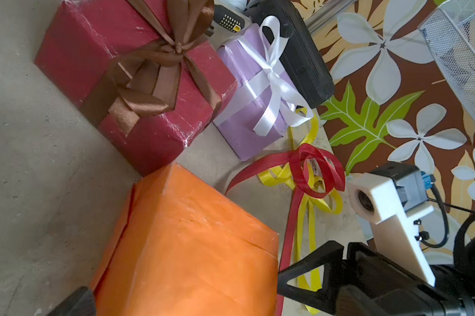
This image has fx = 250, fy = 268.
In gripper-forward terms, how far away is the tied white bow from the tips?
Roughly 27.8 cm.
In gripper-forward terms, how far away is the dark red box at (98,28) from the tips?
Roughly 14.1 cm.
In gripper-forward terms, how far away is the orange gift box at (183,286) from the tips?
Roughly 4.6 cm.
Relative to the gripper's current aim, how far over and up or down is the dark red box at (98,28)?
It needs 8.8 cm left and 8.5 cm up.
Q: in the end effector's frame, how should the end effector translate to align with the tied white bow?
Move 6.3 cm right and 2.8 cm up.
Compute the lateral displacement of the orange gift box at (183,286) from the center of the fingertips.
About 2.4 cm left, I think.
